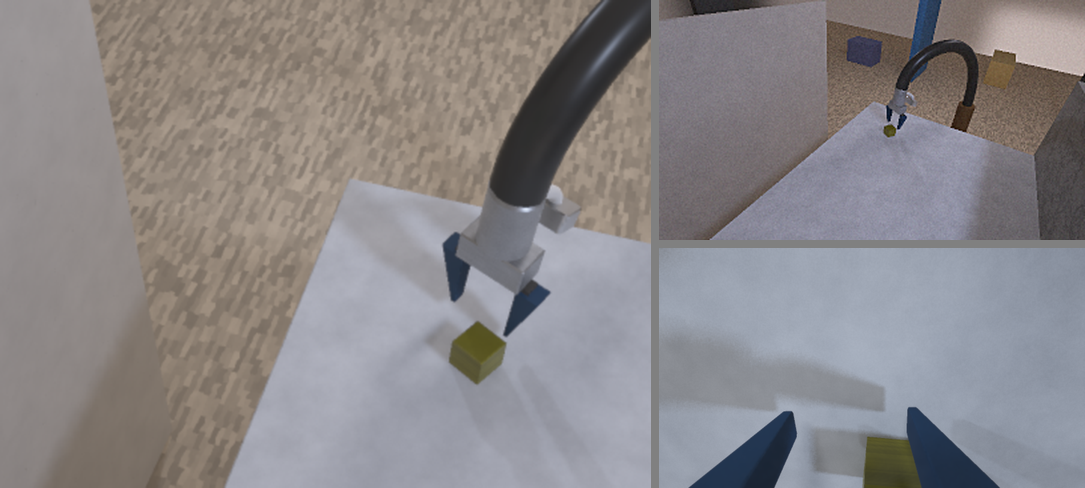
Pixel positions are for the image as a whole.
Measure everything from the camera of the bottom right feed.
| range to the point at (839,357) (centimetres) | 12.0 |
| the cube near (889,464) camera range (centimetres) | 11.8 |
| direct distance the point at (716,349)–the cube near (889,464) (centimetres) | 11.9 |
| the point at (807,272) camera depth (centimetres) | 10.4 |
| dist the point at (779,293) to the point at (739,322) (centimetres) | 2.9 |
| nearer to lens (the point at (687,419) / the point at (779,293)) | point at (779,293) |
| camera-to-point at (716,349) distance (centimetres) | 12.0 |
